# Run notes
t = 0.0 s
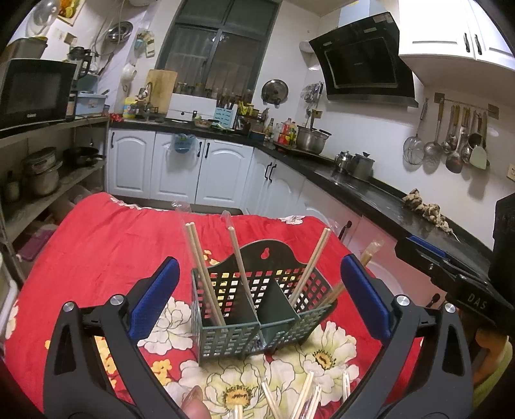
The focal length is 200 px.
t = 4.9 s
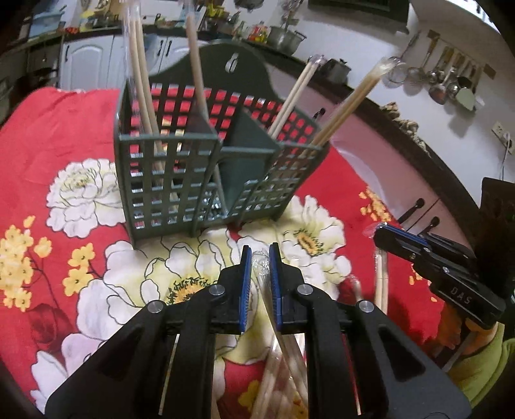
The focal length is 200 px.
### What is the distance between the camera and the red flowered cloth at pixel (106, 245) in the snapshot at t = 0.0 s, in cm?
The depth is 32.0 centimetres.

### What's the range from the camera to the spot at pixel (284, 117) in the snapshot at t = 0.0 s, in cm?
Approximately 207.7 centimetres.

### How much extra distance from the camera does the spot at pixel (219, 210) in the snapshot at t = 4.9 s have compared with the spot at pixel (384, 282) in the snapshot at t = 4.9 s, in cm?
The spot at pixel (219, 210) in the snapshot at t = 4.9 s is farther by 6.2 centimetres.

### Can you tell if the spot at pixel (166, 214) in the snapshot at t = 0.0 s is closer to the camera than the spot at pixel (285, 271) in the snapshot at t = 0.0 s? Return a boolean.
false

